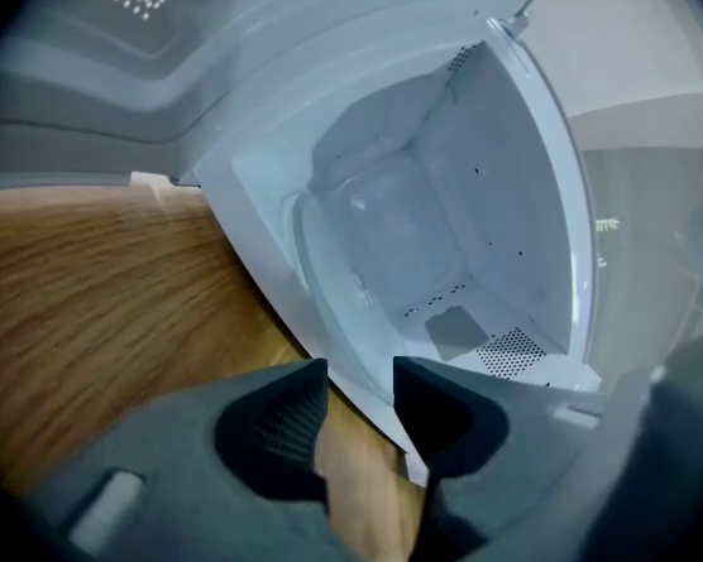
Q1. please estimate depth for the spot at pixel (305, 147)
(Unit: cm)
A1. That's 15.3 cm.

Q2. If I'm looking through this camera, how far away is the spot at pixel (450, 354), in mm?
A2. Close to 228 mm.

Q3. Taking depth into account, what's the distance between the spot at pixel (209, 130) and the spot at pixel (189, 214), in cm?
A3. roughly 6.0 cm

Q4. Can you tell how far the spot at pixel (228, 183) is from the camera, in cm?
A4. 9.1 cm.

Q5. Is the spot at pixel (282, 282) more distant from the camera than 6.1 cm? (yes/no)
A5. yes

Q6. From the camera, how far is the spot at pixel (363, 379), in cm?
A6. 13.7 cm from the camera.

